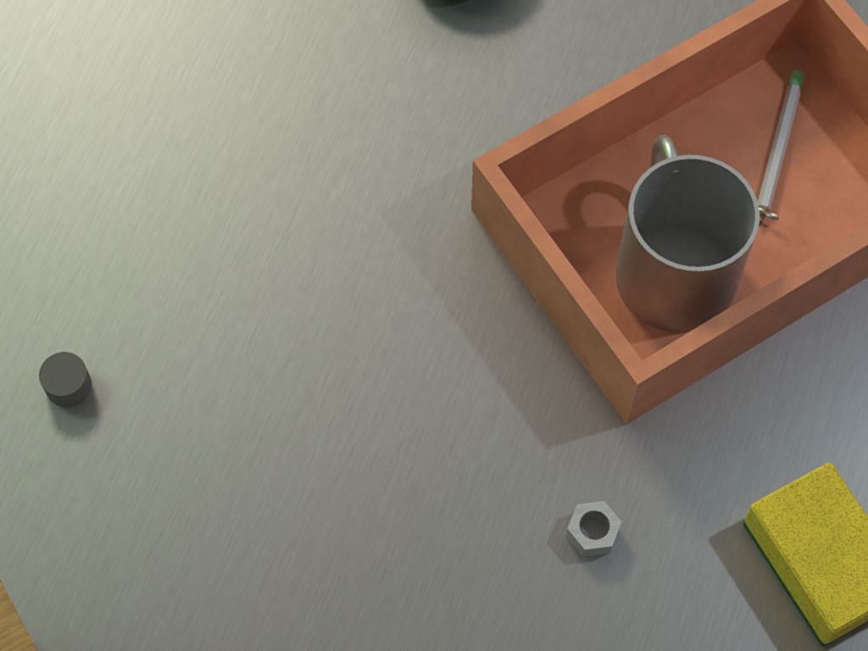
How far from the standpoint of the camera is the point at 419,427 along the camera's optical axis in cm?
127.3

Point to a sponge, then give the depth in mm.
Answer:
[816, 550], 1196 mm

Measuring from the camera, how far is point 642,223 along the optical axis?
4.293 feet

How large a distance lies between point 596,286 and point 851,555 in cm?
26.5

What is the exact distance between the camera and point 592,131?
1318 millimetres

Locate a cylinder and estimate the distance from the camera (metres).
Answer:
[65,379], 1.264 metres

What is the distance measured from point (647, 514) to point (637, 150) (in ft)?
0.926

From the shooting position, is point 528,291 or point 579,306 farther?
point 528,291

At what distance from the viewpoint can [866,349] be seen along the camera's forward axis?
1296mm

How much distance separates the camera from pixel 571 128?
4.242 feet

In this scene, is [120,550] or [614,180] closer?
[120,550]

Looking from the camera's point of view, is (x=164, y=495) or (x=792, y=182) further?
(x=792, y=182)

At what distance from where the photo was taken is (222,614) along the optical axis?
1.219 m

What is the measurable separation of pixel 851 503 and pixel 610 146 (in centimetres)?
32.7

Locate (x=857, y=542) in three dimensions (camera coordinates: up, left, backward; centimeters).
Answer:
(-14.2, -27.8, -119.8)

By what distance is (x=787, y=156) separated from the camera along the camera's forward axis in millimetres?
1356

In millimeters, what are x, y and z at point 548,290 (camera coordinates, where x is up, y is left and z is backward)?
(25, -80, -1273)

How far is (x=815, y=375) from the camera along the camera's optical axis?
1.288 metres

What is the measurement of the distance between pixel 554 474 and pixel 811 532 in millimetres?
178
